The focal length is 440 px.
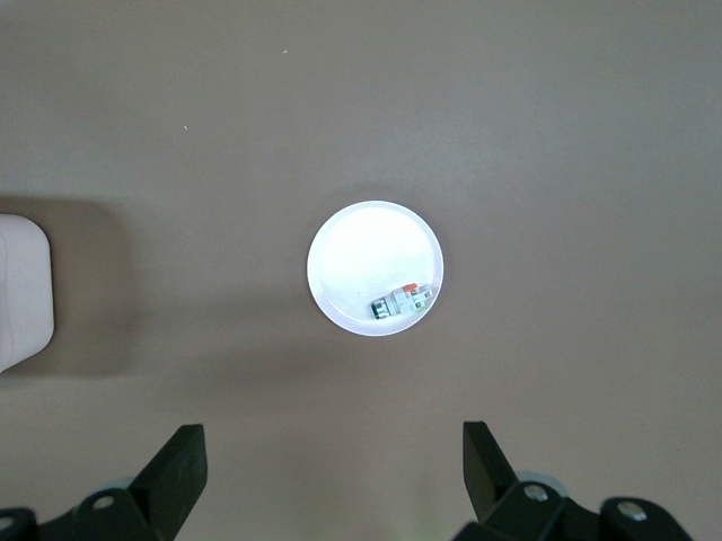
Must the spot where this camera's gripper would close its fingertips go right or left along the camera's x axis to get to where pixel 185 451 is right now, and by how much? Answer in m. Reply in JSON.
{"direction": "left", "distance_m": 0.045}

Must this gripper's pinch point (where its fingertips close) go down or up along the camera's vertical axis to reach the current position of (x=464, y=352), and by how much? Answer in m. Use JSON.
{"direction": "down", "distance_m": 0.054}

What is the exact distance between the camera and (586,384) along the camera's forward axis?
2.060 feet

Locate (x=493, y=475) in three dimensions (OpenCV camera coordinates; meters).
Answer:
(0.035, 0.054, 0.115)

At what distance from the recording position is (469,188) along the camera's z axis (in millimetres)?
593

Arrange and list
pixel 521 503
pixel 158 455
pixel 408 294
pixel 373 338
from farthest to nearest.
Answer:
1. pixel 373 338
2. pixel 408 294
3. pixel 158 455
4. pixel 521 503

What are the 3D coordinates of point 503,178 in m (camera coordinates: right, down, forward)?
(0.190, -0.127, 0.591)

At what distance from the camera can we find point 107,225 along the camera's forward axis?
0.600 m

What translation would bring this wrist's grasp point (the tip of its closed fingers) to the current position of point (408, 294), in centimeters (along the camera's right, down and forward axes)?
(7.1, -3.0, 41.8)

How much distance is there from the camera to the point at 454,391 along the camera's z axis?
630mm

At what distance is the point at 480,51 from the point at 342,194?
10.27 inches

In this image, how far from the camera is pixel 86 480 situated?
0.647 m

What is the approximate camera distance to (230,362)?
624 mm

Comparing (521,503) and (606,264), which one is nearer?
(521,503)

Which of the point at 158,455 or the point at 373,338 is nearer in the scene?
the point at 158,455

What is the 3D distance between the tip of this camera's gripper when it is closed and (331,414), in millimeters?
494

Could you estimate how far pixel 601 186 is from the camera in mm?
592

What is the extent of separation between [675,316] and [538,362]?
203 mm

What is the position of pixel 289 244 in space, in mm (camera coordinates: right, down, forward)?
(-103, -39, 603)

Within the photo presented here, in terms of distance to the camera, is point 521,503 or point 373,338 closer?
point 521,503

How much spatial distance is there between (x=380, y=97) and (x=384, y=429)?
46.7 cm

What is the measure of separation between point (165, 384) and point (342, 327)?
271 mm

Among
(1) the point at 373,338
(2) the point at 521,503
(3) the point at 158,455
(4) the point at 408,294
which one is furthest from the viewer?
(1) the point at 373,338

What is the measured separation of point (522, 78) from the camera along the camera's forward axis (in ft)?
1.886

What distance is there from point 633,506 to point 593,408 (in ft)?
2.039

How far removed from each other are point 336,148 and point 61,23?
393 millimetres

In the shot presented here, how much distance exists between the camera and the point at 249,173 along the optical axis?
23.27 inches
